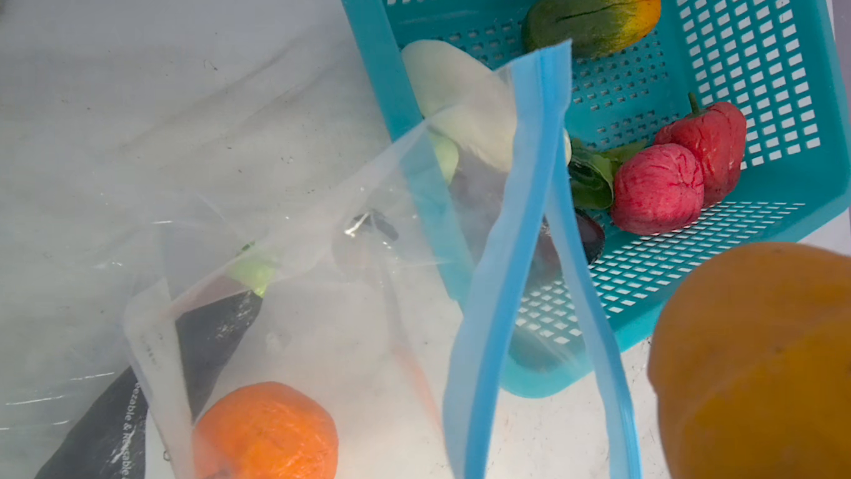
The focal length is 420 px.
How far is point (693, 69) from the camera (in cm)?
39.0
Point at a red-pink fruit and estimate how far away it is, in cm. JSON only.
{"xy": [659, 178], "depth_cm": 31.3}
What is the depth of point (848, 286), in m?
0.078
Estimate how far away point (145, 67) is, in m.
0.231
